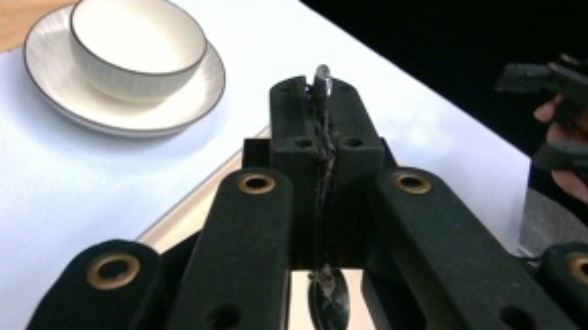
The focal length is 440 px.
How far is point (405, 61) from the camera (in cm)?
115.0
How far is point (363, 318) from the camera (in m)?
0.34
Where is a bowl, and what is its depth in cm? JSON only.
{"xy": [137, 43], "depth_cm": 41.6}
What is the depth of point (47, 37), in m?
0.40
